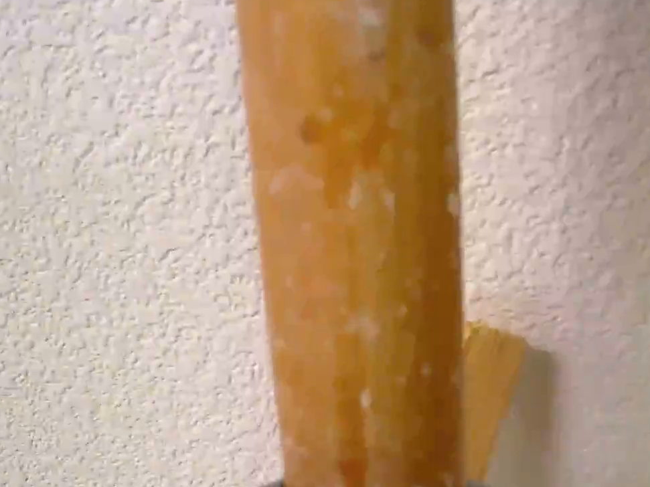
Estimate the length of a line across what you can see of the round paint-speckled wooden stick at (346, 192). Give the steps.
True size ≈ 2.5 cm
Edges: (256, 198), (457, 186)
Size in the image = √((457 − 256)² + (198 − 186)²) = 201 px
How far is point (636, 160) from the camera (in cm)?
15.3
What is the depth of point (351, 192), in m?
0.075
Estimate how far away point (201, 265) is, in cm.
17.6
